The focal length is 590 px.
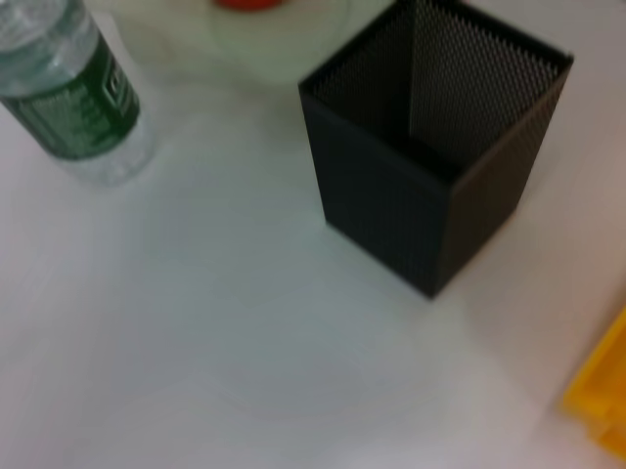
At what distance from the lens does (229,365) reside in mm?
279

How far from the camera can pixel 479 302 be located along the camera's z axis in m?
0.281

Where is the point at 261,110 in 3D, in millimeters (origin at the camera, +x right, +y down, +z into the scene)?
(-34, -73, 346)

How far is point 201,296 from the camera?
29.7cm

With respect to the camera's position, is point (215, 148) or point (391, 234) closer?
point (391, 234)

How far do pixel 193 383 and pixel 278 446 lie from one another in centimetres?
5.0

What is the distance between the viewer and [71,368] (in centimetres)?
28.7

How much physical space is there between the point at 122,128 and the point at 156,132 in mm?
35

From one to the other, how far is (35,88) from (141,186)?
7.9 cm

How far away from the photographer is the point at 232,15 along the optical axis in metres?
0.380

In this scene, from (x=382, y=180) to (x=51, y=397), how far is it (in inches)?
7.40

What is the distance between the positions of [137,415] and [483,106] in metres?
0.209

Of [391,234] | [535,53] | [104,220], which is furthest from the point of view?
[104,220]

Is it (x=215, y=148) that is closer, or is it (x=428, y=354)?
(x=428, y=354)

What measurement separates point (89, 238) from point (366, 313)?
15.4 centimetres

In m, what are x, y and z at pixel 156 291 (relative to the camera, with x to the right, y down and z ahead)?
(-0.082, 0.028, 0.301)

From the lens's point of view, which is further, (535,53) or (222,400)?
(222,400)

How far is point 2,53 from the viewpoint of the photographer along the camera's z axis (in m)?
0.250

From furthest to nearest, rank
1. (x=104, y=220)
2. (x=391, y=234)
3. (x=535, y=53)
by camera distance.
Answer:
1. (x=104, y=220)
2. (x=391, y=234)
3. (x=535, y=53)

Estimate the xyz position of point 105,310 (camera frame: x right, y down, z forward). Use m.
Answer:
(-0.108, 0.037, 0.299)

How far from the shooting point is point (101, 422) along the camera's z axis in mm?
274

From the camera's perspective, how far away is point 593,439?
0.818 feet

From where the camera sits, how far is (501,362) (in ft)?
0.877
